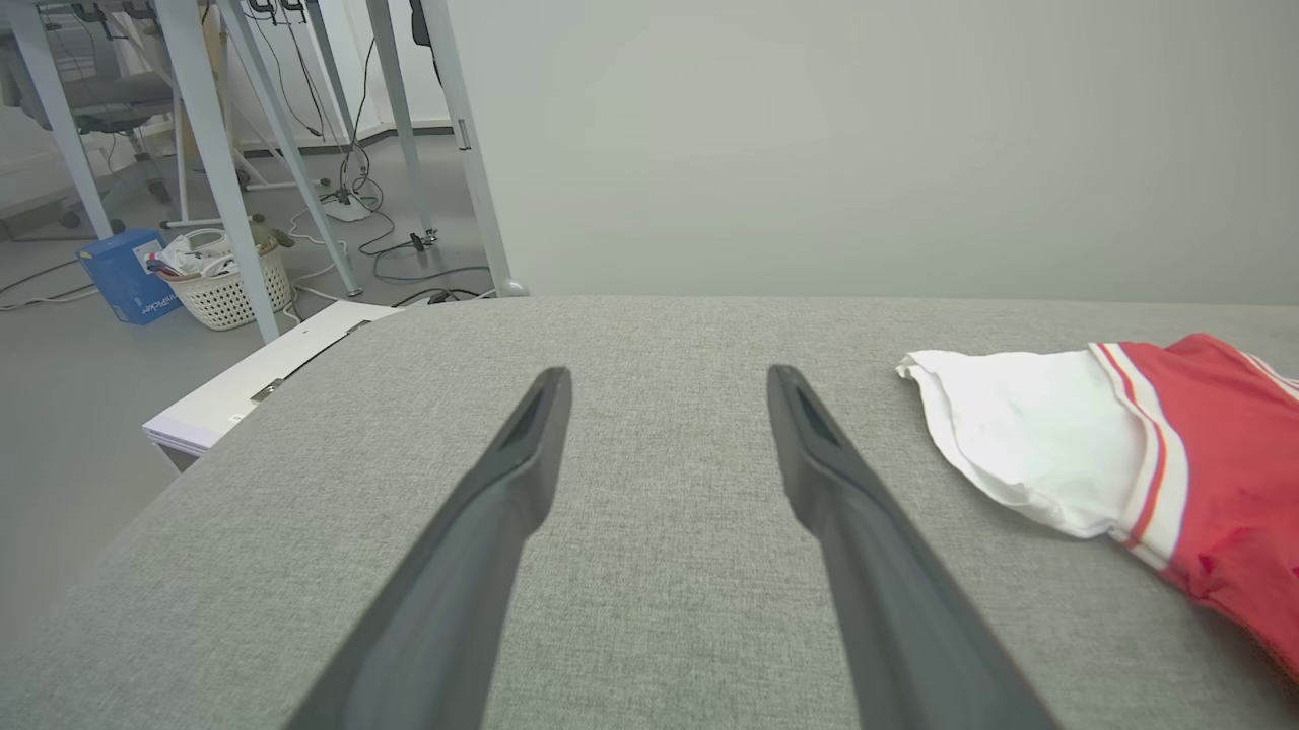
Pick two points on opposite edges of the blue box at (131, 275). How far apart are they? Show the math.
True span ≈ 22.3 cm
Edge pixels: (115, 234), (150, 322)
Span in pixels = √((150 − 115)² + (322 − 234)²) = 95 px
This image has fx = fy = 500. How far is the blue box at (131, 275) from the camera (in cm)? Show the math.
Distance from the camera = focal length × true span / span in pixels = 500 × 22.3 / 95 = 117.4 cm
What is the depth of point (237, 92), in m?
2.20
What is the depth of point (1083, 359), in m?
0.27
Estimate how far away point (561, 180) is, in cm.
59.2
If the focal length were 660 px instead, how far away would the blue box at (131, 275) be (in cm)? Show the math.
Distance from the camera = focal length × true span / span in pixels = 660 × 22.3 / 95 = 154.9 cm
